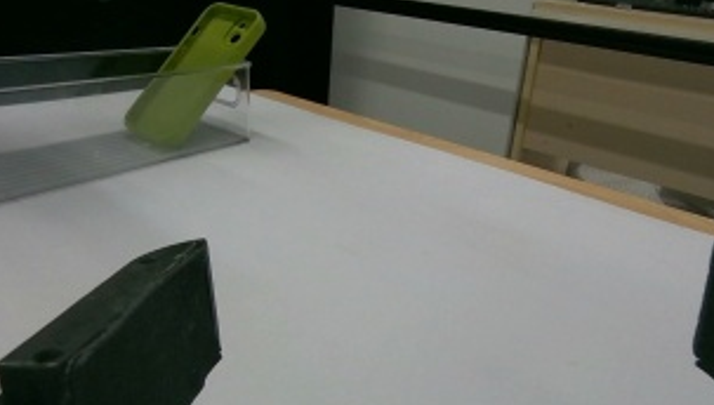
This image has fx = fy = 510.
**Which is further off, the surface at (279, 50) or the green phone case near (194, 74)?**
surface at (279, 50)

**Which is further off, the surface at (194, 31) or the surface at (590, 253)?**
surface at (194, 31)

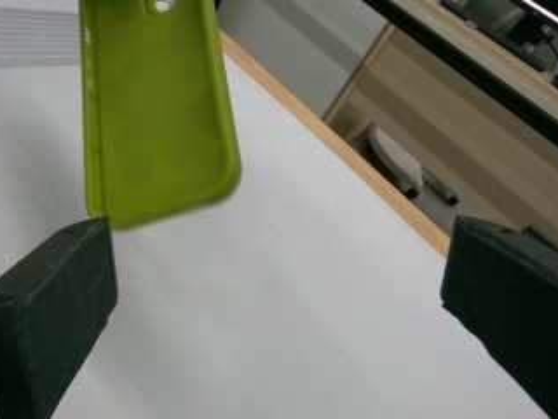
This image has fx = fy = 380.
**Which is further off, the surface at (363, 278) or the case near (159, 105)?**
surface at (363, 278)

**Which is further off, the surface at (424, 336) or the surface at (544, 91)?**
surface at (544, 91)

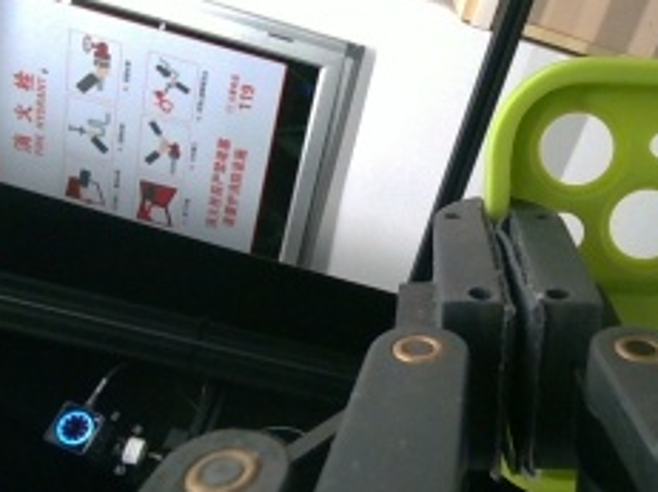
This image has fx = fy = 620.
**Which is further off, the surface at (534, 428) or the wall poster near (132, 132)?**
wall poster near (132, 132)

